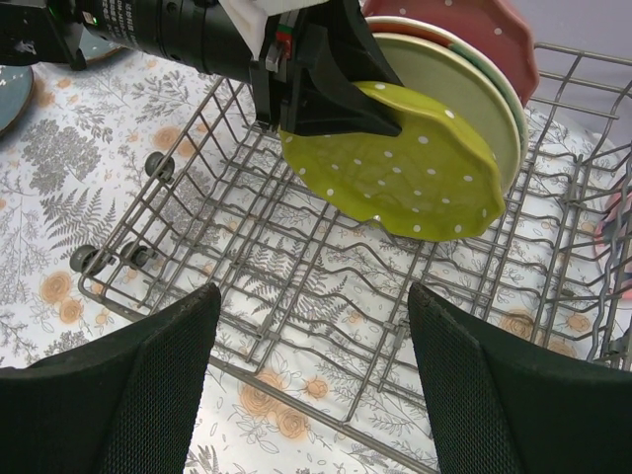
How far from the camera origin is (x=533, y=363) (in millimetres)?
72

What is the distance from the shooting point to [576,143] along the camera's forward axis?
45.2cm

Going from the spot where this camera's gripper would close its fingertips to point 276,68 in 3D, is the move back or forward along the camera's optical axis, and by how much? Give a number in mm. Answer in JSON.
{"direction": "forward", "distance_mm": 47}

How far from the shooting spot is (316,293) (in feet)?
1.382

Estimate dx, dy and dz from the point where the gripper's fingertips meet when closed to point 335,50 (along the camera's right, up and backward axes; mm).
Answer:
(13, 140, -97)

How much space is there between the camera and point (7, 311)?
0.463m

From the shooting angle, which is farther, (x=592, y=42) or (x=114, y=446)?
(x=592, y=42)

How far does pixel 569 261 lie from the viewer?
39.7 cm

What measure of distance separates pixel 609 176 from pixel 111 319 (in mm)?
587

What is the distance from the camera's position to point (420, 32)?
0.266m

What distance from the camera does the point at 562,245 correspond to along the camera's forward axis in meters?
0.405

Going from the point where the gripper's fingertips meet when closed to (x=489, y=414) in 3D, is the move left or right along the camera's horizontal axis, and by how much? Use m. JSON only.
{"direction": "right", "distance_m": 0.037}

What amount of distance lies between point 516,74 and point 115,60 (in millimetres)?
589

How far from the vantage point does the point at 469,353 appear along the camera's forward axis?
8.8 cm

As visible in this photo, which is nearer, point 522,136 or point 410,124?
point 410,124

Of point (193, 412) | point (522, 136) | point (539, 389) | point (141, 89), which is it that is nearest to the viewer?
point (539, 389)

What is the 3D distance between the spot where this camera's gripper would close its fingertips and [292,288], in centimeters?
28.0

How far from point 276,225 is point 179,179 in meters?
0.122

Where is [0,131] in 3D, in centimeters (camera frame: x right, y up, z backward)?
(-45.8, 15.9, -55.6)

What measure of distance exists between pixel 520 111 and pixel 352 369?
27.1cm

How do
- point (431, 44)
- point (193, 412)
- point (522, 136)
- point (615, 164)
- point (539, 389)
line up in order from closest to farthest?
point (539, 389), point (193, 412), point (431, 44), point (522, 136), point (615, 164)

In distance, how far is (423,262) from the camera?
16.52 inches

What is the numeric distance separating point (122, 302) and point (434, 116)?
0.394 meters

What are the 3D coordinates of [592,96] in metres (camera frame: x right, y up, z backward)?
(0.308, 0.161, -0.427)

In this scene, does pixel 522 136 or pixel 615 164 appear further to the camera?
pixel 615 164

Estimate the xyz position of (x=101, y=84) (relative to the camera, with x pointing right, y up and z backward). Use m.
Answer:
(-0.336, 0.245, -0.600)

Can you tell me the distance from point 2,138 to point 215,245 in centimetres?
40.9
